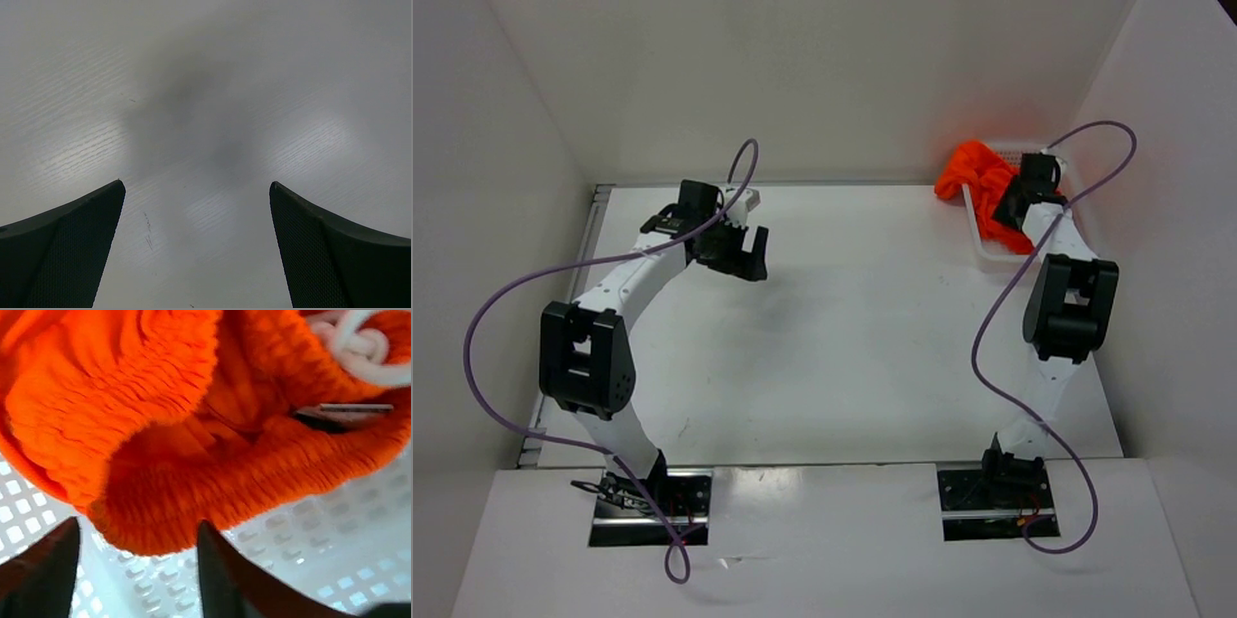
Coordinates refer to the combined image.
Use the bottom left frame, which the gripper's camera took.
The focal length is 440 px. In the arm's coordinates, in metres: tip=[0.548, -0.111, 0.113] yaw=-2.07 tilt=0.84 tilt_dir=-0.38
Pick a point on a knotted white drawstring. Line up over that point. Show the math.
Knotted white drawstring: pixel (363, 343)
Where the gripper would land: (149, 518)
Gap right in the image: about 0.076 m
Gap up in the image: about 0.063 m
Image right, in the arm's axes = (cos(yaw), sin(yaw)) = (cos(-2.07), sin(-2.07)) = (-0.479, -0.878)
Image up, in the arm's axes = (-sin(yaw), cos(yaw)) = (0.878, -0.479)
Move = gap right * image right + gap up * image up = 0.076 * (-0.479, -0.878) + 0.063 * (0.878, -0.479) = (0.019, -0.097) m
Goal = tip + move = (0.548, -0.111) + (0.019, -0.097) = (0.567, -0.208) m
Length of the move = sqrt(0.019^2 + (-0.097)^2) = 0.099 m
Lined up before moving (within 0.02 m)? 0.099 >= 0.02, so no
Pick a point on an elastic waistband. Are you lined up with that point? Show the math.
Elastic waistband: pixel (156, 487)
Where the gripper would land: (149, 518)
Gap right in the image: about 0.000 m
Gap up in the image: about 0.012 m
Image right, in the arm's axes = (cos(yaw), sin(yaw)) = (cos(-2.07), sin(-2.07)) = (-0.479, -0.878)
Image up, in the arm's axes = (-sin(yaw), cos(yaw)) = (0.878, -0.479)
Move = gap right * image right + gap up * image up = 0.000 * (-0.479, -0.878) + 0.012 * (0.878, -0.479) = (0.011, -0.006) m
Goal = tip + move = (0.548, -0.111) + (0.011, -0.006) = (0.559, -0.117) m
Length of the move = sqrt(0.011^2 + (-0.006)^2) = 0.013 m
Lined up (within 0.02 m)? 0.013 < 0.02, so yes
